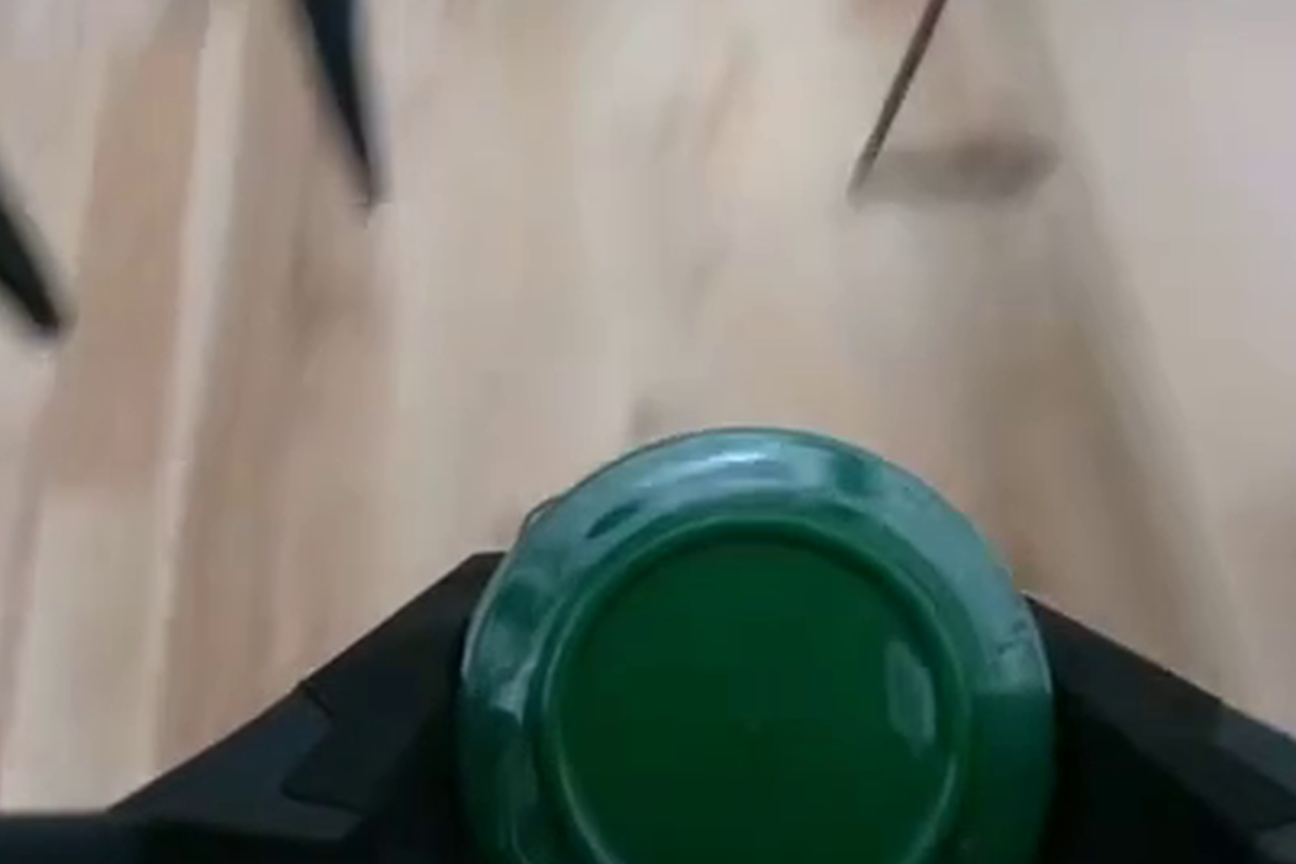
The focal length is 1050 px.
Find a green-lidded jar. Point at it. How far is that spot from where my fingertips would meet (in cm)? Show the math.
Where the fingertips would meet: pixel (731, 610), depth: about 10.9 cm
Green-lidded jar: pixel (759, 723), depth: about 7.5 cm
Ahead = object depth - fingertip depth = 7.5 - 10.9 = -3.4 cm
Right of the fingertips: about -0.1 cm
Down from the fingertips: about 0.2 cm
Distance = sqrt(ahead^2 + right^2 + down^2) = sqrt((-3.4)^2 + (-0.1)^2 + 0.2^2) = 3.4 cm
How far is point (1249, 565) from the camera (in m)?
0.396
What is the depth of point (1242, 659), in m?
0.380
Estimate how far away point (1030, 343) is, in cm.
43.6
